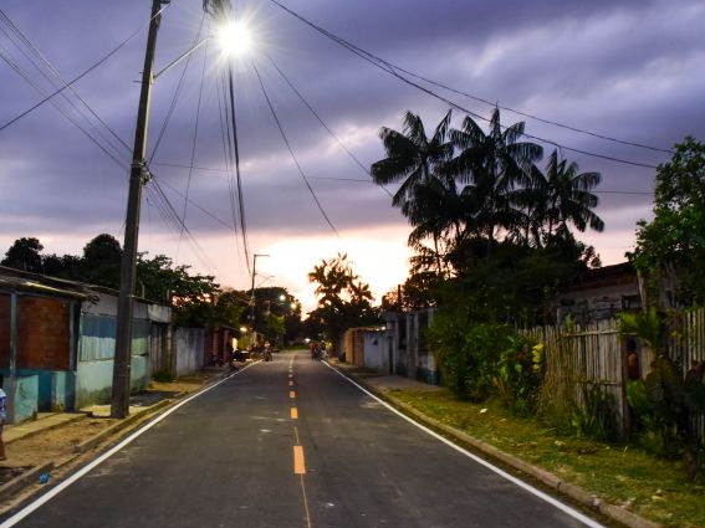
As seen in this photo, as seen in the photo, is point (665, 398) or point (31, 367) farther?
point (31, 367)

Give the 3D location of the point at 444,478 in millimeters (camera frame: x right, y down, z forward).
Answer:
(1260, 2968, 9715)

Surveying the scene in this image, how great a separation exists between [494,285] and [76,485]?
2390 cm

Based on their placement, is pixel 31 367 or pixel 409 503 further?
pixel 31 367

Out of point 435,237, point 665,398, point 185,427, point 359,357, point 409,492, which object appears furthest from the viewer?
point 359,357

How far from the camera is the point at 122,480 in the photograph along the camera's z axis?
356 inches

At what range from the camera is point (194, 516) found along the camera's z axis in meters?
7.16

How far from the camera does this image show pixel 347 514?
743 cm

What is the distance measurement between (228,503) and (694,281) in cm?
919

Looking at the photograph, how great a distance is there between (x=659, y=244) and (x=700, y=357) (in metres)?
3.30

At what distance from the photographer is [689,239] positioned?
513 inches

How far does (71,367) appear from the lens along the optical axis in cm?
1739

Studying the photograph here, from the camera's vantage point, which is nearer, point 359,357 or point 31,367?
point 31,367

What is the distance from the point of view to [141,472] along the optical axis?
31.5ft

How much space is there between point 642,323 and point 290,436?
6.58 metres

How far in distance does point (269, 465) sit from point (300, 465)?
1.52 feet

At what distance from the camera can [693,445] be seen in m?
10.3

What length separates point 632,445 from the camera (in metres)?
12.2

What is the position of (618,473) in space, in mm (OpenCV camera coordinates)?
(3596, 2857, 9751)

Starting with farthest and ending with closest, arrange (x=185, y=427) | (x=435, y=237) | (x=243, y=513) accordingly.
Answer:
(x=435, y=237) → (x=185, y=427) → (x=243, y=513)

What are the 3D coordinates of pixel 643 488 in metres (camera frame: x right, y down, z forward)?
(3.54, 2.75, 8.79)

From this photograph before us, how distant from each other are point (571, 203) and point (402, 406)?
2337 cm

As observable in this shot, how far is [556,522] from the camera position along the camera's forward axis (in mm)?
7496
